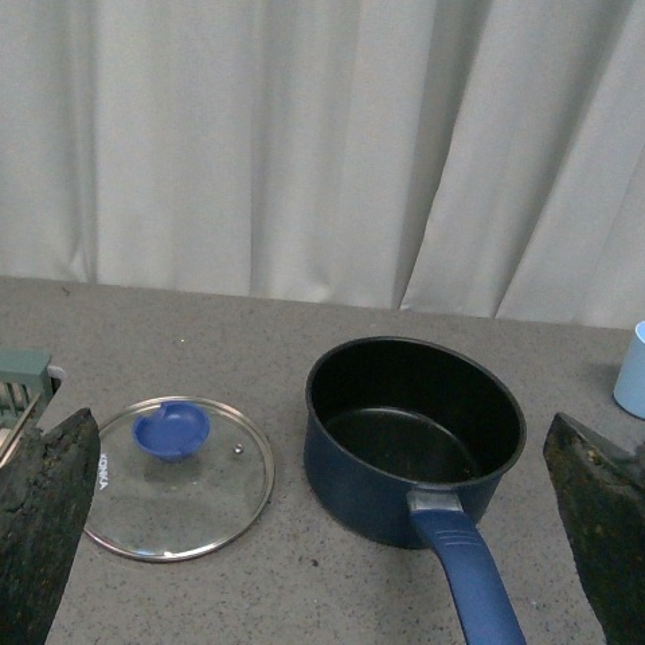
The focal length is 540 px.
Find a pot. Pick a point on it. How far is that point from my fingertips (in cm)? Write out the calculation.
Where the fingertips would meet: at (322, 428), depth: about 10.2 cm
Pot: at (417, 433), depth: about 50.2 cm
Forward = object depth - fingertip depth = 50.2 - 10.2 = 40.0 cm
Right of the fingertips: about 13.0 cm
Down from the fingertips: about 7.8 cm
Total distance = sqrt(forward^2 + right^2 + down^2) = sqrt(40.0^2 + 13.0^2 + 7.8^2) = 42.8 cm
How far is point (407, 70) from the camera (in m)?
0.538
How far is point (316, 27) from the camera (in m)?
0.537
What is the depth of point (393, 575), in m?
0.387
